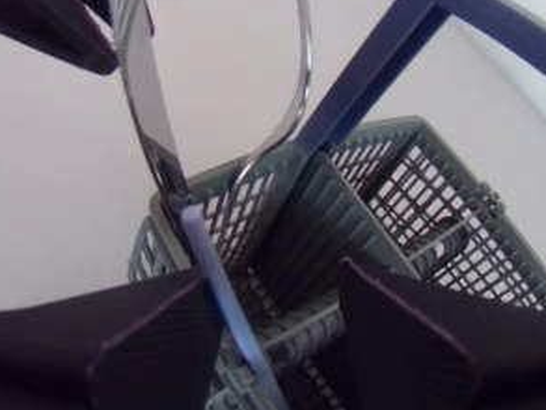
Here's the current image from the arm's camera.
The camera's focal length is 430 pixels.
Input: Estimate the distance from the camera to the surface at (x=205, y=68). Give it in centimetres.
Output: Its depth is about 36.2 cm.
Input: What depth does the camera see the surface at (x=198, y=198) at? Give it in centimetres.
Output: About 14.7 cm from the camera.
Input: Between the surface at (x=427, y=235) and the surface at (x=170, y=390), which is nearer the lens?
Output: The surface at (x=170, y=390), by the look of it.
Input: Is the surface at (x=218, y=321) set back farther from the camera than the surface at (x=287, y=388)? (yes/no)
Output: no
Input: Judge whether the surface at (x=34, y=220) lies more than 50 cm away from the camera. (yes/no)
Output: no
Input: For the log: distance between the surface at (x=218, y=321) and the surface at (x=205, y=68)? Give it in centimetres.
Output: Roughly 30.6 cm.
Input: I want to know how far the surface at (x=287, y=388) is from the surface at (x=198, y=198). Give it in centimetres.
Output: Somewhere around 13.5 cm.
